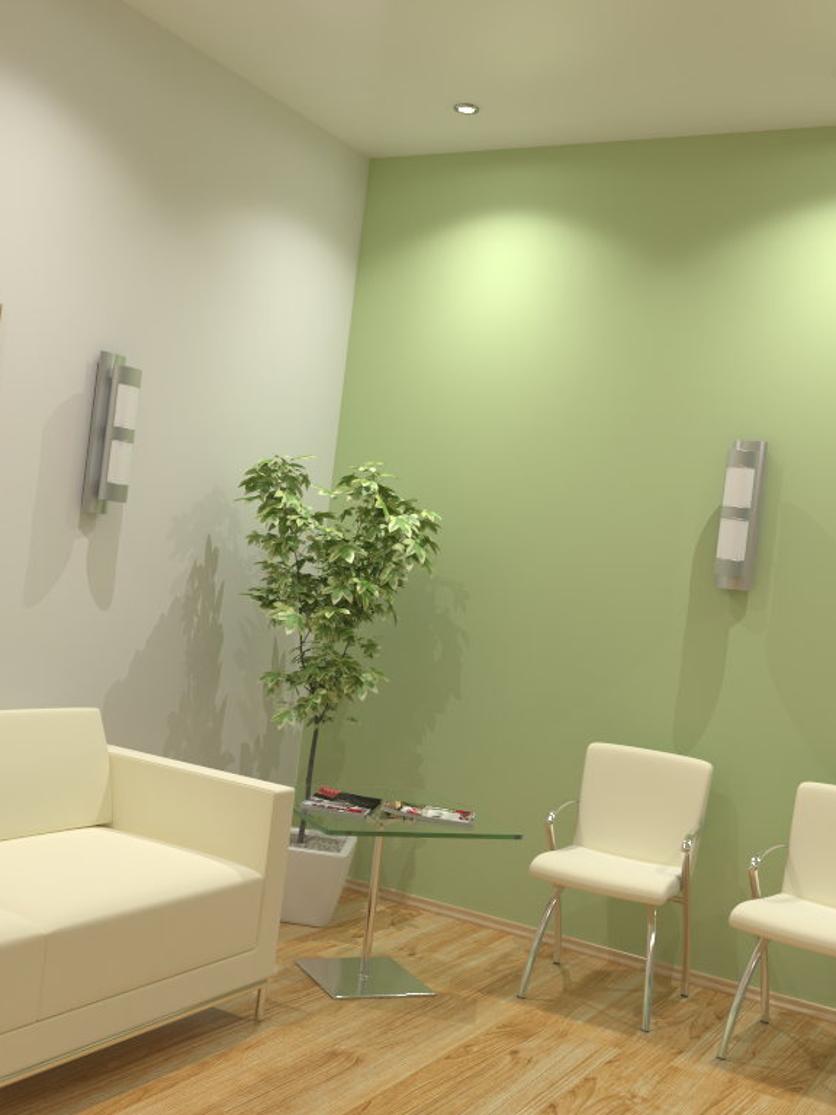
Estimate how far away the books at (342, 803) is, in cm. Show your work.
Edges: (307, 796), (380, 806)
True size ≈ 26.0 cm
Apparent size = √((380 - 307)² + (806 - 796)²) = 74 px
Focal length ≈ 1290 px
Distance = focal length · true size / apparent size = 1290 · 26.0 / 74 = 453.2 cm
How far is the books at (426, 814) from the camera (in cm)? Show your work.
Edges: (380, 808), (474, 818)
True size ≈ 33.7 cm
Apparent size = √((474 - 380)² + (818 - 808)²) = 95 px
Distance = focal length · true size / apparent size = 1290 · 33.7 / 95 = 457.6 cm
